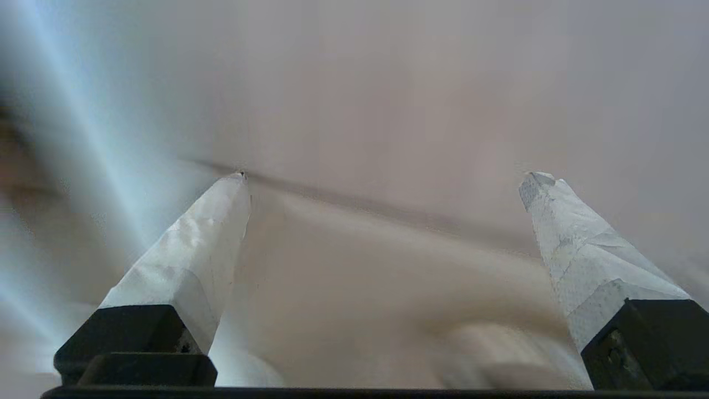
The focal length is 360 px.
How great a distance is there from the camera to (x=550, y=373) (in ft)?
0.989
